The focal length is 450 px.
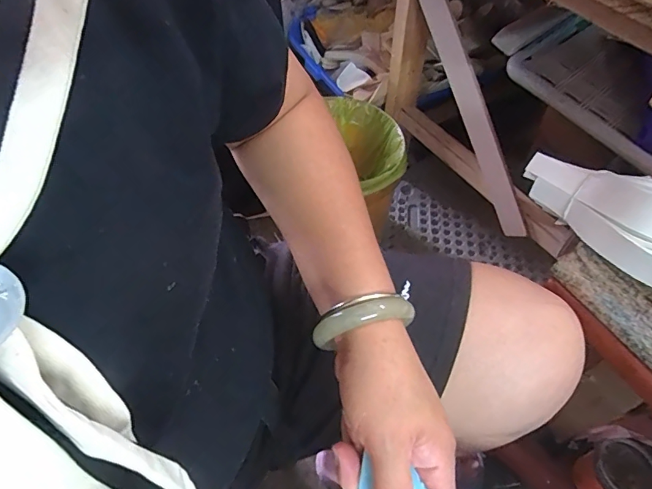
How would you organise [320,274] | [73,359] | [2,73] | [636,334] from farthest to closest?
1. [636,334]
2. [320,274]
3. [73,359]
4. [2,73]

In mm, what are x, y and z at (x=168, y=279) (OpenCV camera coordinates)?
(-61, 14, 182)

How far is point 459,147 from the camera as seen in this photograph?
37.07 inches

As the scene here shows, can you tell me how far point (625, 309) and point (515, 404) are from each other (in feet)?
0.498

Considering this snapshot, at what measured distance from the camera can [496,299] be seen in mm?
404

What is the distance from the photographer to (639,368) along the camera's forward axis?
0.408 meters

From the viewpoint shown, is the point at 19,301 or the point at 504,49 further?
the point at 504,49

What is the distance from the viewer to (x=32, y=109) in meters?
0.145

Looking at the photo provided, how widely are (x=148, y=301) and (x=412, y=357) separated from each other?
166 millimetres

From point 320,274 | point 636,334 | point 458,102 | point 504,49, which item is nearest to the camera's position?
point 320,274

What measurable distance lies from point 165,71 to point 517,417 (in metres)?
0.399

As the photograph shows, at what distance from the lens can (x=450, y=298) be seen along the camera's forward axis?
398mm

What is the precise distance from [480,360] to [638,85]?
83.8cm

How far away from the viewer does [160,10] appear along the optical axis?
170 millimetres

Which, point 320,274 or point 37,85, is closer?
point 37,85

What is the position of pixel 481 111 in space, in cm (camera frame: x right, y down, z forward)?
(29.0, -24.6, 80.3)

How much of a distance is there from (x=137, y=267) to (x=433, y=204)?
1.013m

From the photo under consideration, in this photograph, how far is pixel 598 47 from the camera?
39.26 inches

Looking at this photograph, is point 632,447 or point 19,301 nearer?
point 19,301

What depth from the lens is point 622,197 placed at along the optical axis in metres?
0.429

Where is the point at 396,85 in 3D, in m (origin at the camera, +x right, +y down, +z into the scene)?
(0.166, -0.364, 1.009)

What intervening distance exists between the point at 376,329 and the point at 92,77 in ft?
0.646

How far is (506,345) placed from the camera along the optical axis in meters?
0.395
